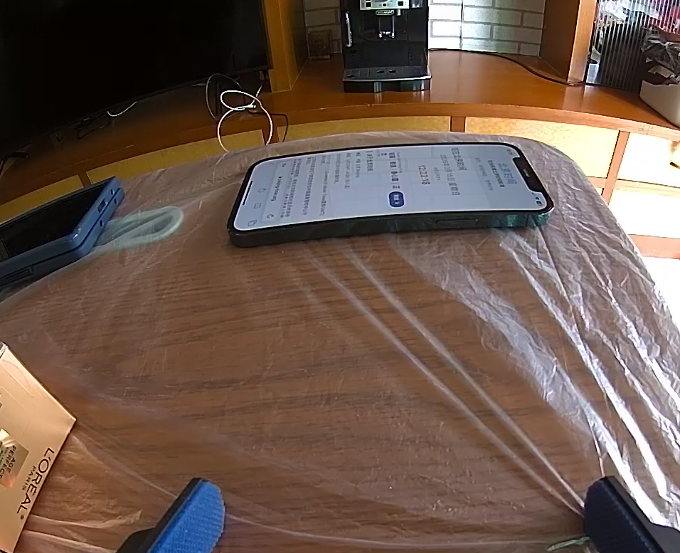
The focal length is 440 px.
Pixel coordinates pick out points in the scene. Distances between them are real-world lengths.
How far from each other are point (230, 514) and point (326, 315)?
0.075 m

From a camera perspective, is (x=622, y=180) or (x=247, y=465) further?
(x=622, y=180)

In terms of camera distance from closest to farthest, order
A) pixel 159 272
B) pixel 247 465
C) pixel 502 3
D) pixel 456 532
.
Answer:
pixel 456 532 < pixel 247 465 < pixel 159 272 < pixel 502 3

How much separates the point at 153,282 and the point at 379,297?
0.328 ft

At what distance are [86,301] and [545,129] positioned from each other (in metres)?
1.114

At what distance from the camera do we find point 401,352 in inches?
5.44

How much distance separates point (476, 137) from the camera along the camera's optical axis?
0.784ft

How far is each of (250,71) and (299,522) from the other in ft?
4.093

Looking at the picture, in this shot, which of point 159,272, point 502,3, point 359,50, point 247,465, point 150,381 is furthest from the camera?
point 502,3

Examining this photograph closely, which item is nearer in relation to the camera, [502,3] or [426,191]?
[426,191]

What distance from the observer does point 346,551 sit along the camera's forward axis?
3.72 inches

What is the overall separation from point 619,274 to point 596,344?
4.3cm

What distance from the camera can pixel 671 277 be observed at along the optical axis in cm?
115.5

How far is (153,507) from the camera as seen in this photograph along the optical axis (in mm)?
109

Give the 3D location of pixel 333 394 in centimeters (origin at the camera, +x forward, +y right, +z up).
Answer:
(13.0, -0.2, -3.6)

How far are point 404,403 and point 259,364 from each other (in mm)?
50

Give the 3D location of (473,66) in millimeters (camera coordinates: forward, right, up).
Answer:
(1222, 381, 677)

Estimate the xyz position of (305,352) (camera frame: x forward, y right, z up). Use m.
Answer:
(0.143, -0.012, -0.025)

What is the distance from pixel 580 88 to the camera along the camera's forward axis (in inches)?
43.17

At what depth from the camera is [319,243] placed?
0.605ft

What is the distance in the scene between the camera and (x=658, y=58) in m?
0.905

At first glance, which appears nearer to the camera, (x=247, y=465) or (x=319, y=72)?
(x=247, y=465)

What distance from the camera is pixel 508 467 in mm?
104
